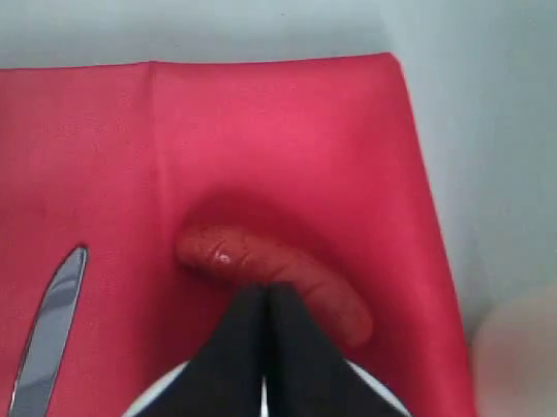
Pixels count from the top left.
At which pixel can you see the sausage, and how far away, in cm? Not visible? Then just say "none".
223,255, 22.3 centimetres

